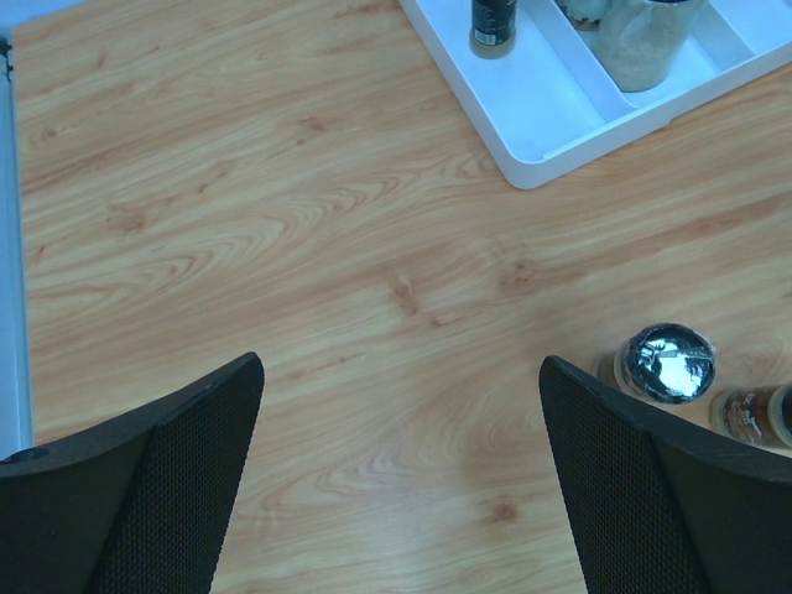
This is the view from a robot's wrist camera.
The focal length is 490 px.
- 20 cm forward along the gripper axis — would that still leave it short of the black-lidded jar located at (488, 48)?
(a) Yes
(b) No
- (a)
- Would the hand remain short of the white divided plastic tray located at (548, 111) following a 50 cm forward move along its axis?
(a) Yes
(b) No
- (b)
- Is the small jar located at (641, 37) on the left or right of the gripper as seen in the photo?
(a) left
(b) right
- (b)
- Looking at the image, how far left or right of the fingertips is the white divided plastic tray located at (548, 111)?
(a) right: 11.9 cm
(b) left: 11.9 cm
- (a)
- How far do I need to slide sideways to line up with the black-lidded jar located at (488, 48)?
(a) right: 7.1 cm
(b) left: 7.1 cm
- (a)
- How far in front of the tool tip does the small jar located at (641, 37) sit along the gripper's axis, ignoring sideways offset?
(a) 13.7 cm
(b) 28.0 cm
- (b)
